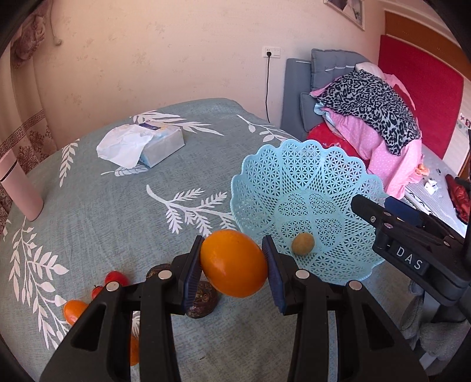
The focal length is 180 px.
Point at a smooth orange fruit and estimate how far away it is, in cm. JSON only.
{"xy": [234, 266], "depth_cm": 9.0}
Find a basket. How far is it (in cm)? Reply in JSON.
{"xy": [288, 190], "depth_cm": 26.3}
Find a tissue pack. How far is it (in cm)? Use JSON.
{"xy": [164, 145], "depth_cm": 30.7}
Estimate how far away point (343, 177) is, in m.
0.244
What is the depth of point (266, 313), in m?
0.155
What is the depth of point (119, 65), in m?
0.629
